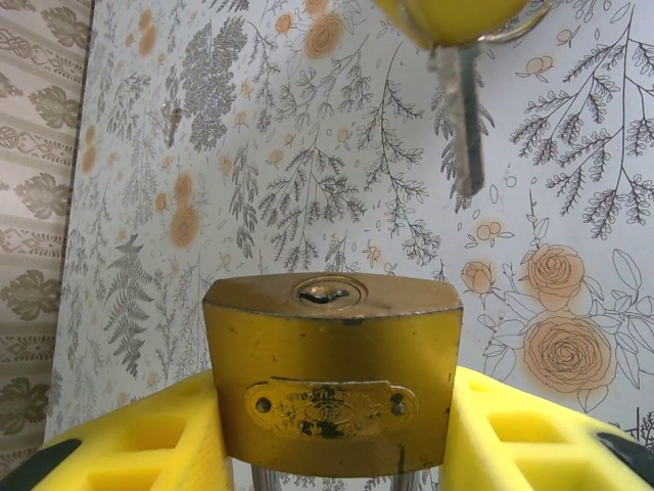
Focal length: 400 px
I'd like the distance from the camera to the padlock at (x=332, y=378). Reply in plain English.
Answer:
I'd estimate 7.1cm.
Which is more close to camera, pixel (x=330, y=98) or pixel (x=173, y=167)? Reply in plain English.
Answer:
Pixel (x=330, y=98), by the look of it.
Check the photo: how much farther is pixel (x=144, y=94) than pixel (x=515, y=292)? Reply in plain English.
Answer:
The gap is 27.8cm.
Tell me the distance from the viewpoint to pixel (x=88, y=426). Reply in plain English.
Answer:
Somewhere near 6.9cm.
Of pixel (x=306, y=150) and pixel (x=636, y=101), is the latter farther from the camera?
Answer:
No.
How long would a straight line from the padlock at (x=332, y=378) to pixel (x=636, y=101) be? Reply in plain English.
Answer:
My estimate is 22.0cm.
